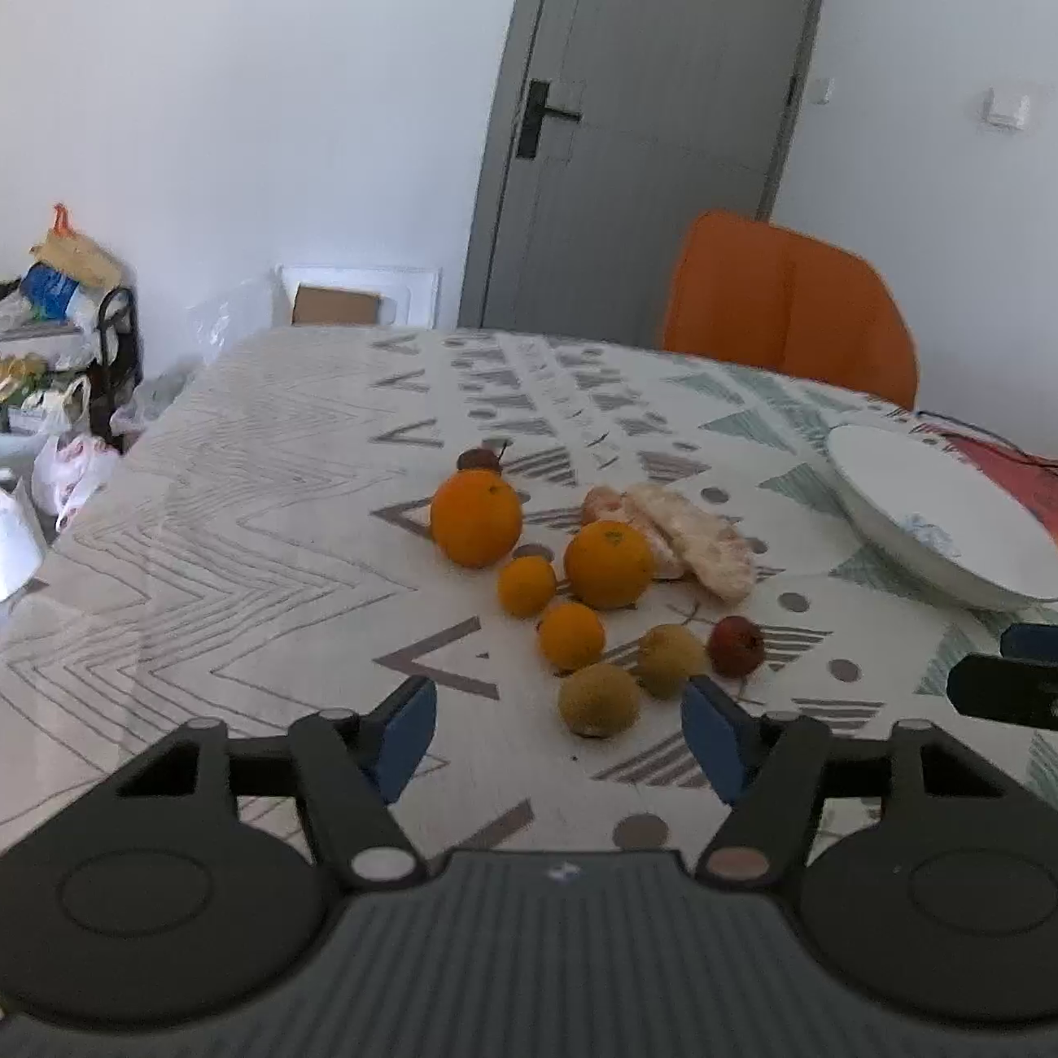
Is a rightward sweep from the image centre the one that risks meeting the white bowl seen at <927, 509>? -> Yes
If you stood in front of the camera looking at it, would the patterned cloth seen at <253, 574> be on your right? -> Yes
